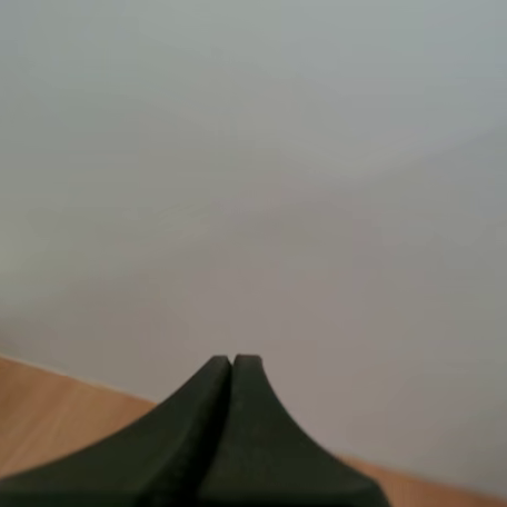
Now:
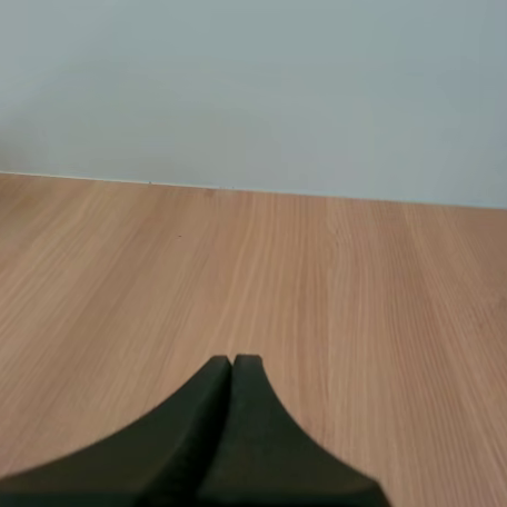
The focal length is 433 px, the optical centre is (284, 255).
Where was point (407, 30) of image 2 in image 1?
[388, 336]
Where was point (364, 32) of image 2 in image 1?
[348, 330]
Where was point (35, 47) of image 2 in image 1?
[46, 272]
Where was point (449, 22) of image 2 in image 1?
[426, 339]
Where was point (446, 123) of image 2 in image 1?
[413, 408]
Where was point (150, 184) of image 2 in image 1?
[129, 392]
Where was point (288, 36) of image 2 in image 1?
[280, 317]
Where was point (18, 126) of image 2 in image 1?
[14, 322]
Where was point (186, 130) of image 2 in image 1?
[171, 361]
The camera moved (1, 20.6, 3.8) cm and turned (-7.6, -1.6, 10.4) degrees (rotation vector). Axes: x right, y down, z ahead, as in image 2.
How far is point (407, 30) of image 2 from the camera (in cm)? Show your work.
Match in image 1: (388, 336)
Lens distortion: small
Without the rotation = (388, 336) rotated by (7.6, 1.6, -10.4) degrees = (407, 257)
Shift in y = 257 - 30 = 227 px
Pixels from centre = 257 - 255 = 2 px
Depth = (focal length × move down - pixels from centre × move ahead) / shift = (433 × 20.6 - 2 × 3.8) / 227 = (8919.8 - 7.6) / 227 = 8912.2 / 227 = 39.3 cm
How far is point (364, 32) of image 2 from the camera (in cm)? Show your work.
Match in image 1: (348, 330)
Lens distortion: small
Without the rotation = (348, 330) rotated by (7.6, 1.6, -10.4) degrees = (367, 259)
Shift in y = 259 - 32 = 227 px
Pixels from centre = 259 - 255 = 4 px
Depth = (focal length × move down - pixels from centre × move ahead) / shift = (433 × 20.6 - 4 × 3.8) / 227 = (8919.8 - 15.2) / 227 = 8904.6 / 227 = 39.2 cm
